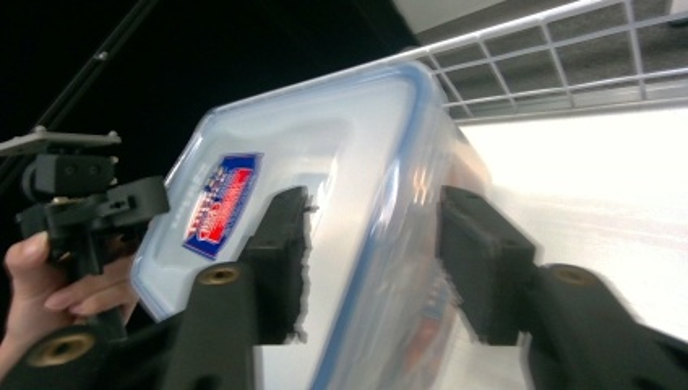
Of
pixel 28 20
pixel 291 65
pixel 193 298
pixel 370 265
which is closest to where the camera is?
pixel 193 298

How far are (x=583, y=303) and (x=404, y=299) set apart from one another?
0.141 ft

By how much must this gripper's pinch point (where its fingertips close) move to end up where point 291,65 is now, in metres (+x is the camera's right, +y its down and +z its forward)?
(-0.212, -0.508, 1.261)

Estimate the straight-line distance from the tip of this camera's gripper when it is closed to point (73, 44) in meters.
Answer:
1.200

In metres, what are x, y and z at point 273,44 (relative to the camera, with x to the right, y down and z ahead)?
(-0.263, -0.562, 1.320)

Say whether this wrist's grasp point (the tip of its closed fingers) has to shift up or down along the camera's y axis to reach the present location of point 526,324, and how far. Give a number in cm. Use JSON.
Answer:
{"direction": "down", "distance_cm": 1.9}

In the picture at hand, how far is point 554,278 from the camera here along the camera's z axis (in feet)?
0.220

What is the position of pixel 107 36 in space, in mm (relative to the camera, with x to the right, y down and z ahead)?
(-678, -455, 1007)

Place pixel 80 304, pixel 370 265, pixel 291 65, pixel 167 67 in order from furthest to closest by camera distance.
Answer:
pixel 291 65, pixel 167 67, pixel 80 304, pixel 370 265

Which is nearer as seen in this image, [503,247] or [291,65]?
[503,247]

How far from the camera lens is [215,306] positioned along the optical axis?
6.0 cm

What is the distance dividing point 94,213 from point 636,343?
271 mm

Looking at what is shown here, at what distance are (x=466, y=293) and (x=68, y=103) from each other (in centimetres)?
117.4

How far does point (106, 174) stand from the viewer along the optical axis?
0.299 meters

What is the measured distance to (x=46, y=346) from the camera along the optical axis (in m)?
0.053

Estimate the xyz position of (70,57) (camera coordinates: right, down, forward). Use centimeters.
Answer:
(-74.3, -37.2, 95.3)

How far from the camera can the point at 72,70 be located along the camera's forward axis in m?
0.954

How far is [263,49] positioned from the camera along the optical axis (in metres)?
1.298

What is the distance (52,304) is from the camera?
0.879 ft

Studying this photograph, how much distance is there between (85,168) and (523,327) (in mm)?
327

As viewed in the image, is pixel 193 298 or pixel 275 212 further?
pixel 275 212

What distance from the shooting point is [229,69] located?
1224mm

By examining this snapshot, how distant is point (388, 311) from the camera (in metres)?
0.090

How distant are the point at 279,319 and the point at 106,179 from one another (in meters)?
0.293

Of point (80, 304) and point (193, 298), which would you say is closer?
point (193, 298)

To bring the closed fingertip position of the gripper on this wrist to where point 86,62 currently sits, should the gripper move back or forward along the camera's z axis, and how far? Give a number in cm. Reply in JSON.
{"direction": "forward", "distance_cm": 86.2}

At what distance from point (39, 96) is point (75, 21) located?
9.08 inches
